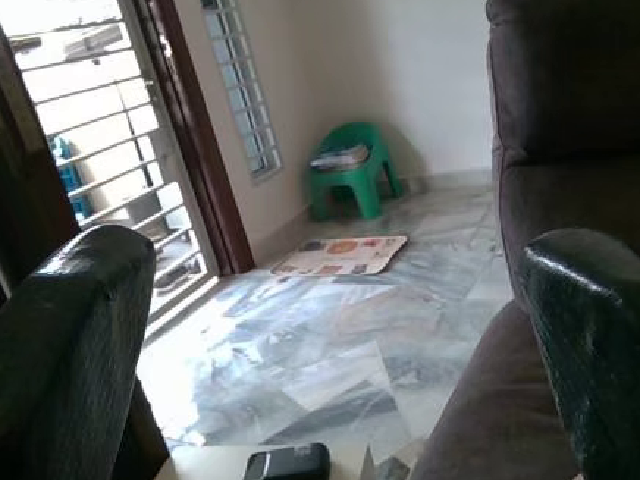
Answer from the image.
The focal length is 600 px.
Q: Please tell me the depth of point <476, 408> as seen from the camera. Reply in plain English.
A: Point <476, 408> appears at a camera distance of 56.6 cm.
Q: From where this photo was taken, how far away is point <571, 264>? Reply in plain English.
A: From the lens, point <571, 264> is about 8.6 cm away.
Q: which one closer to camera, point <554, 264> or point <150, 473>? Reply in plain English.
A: Of point <554, 264> and point <150, 473>, the shallower in depth is point <554, 264>.
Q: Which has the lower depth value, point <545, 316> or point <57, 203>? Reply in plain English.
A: Between point <545, 316> and point <57, 203>, the one closer to the camera is point <545, 316>.
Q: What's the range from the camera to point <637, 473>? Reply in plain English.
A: From where the picture was taken, point <637, 473> is about 7.4 cm away.
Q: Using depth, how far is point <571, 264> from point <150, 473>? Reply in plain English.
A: As the crow flies, point <571, 264> to point <150, 473> is 104.4 cm.
